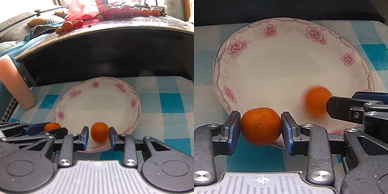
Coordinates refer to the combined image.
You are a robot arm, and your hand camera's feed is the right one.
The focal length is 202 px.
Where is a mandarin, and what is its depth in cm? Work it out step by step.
Pixel: (261, 125)
Endpoints: (260, 107), (262, 145)
Span in the image = √((262 − 260)² + (145 − 107)²) = 38 px
True span ≈ 2.7 cm
Distance = focal length × true span ÷ span in the image = 202 × 2.7 ÷ 38 = 14.4 cm
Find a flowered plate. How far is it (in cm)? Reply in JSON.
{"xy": [290, 60], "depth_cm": 25.9}
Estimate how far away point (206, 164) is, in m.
0.069
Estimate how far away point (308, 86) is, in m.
0.237
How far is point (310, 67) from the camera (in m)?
0.255
